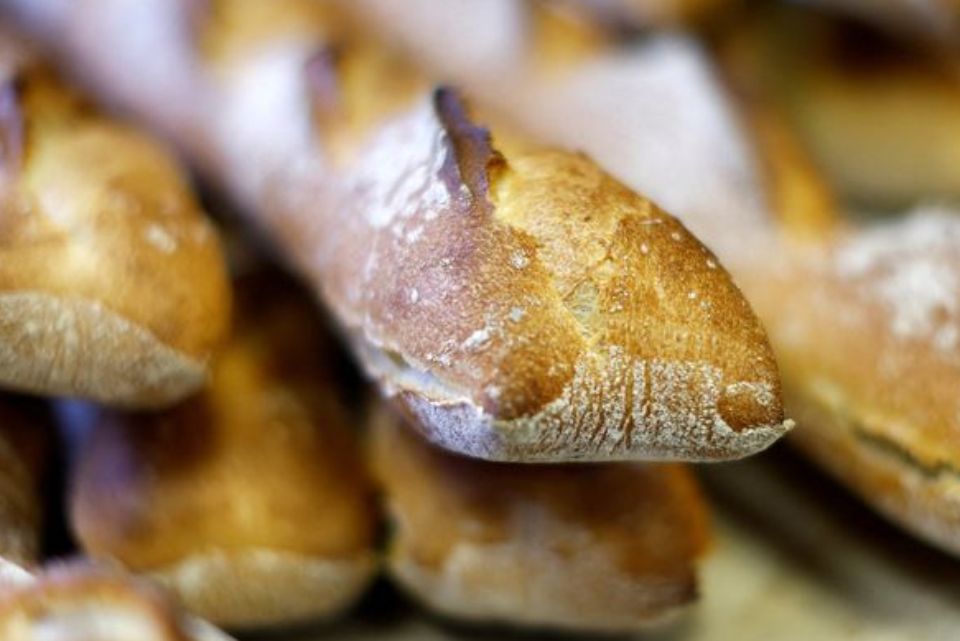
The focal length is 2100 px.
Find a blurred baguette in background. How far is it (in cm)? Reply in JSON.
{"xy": [239, 478], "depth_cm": 40.9}
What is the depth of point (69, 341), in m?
0.38
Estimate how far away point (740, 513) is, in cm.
44.3
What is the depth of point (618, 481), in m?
0.40
